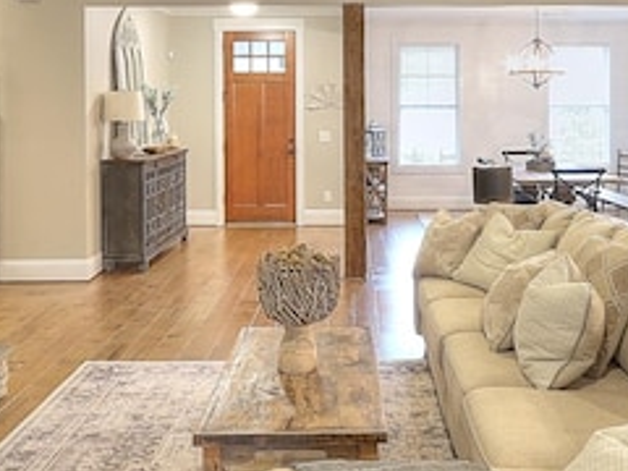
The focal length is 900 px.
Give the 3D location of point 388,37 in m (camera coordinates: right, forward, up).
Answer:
(0.96, 11.25, 2.53)

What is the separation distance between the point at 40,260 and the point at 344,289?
240 cm

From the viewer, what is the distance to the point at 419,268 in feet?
16.0

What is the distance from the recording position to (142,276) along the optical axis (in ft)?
24.3

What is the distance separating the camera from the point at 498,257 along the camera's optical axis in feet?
14.0

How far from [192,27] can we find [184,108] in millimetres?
901

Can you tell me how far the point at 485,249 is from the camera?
4.40 m

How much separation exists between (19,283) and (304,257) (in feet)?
15.2

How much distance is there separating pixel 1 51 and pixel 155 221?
1.91 metres

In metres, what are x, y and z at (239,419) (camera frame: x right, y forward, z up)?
(-0.21, 2.73, -0.53)

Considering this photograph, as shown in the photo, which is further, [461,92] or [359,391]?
[461,92]

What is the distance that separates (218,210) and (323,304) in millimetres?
7215

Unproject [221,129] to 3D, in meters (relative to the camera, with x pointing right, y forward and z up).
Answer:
(-1.03, 10.04, 1.20)

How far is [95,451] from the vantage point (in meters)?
3.78

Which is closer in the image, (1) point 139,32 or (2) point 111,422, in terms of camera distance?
(2) point 111,422

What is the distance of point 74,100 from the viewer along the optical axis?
7017mm

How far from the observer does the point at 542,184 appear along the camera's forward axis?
28.6ft

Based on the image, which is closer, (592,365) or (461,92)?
(592,365)

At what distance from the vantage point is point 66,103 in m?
7.02

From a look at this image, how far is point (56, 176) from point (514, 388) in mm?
5015

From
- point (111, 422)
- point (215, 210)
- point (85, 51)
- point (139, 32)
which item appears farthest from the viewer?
point (215, 210)

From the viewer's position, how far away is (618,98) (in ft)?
37.2

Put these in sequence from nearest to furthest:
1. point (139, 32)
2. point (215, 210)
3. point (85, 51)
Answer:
point (85, 51)
point (139, 32)
point (215, 210)
